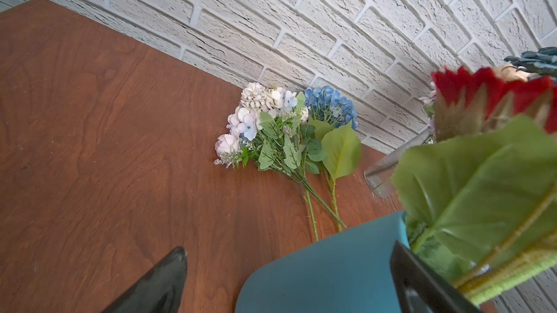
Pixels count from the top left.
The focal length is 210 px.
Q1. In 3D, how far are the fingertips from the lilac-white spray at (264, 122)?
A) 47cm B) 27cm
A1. B) 27cm

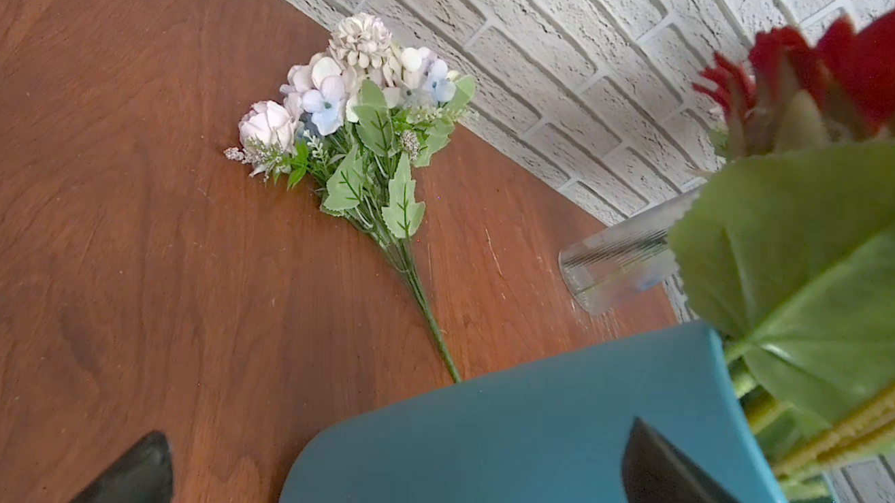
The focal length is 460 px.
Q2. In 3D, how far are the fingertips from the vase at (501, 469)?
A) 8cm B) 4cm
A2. A) 8cm

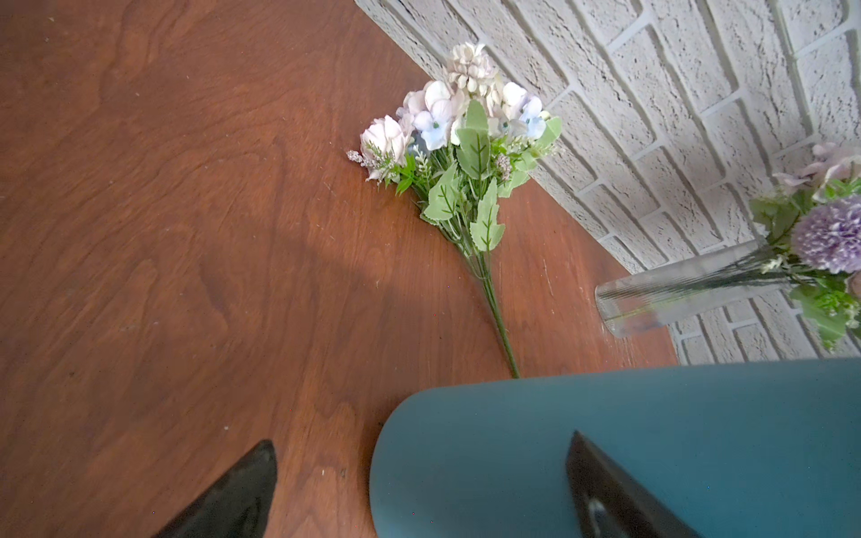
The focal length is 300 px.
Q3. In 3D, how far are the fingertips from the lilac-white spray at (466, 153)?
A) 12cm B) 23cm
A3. B) 23cm

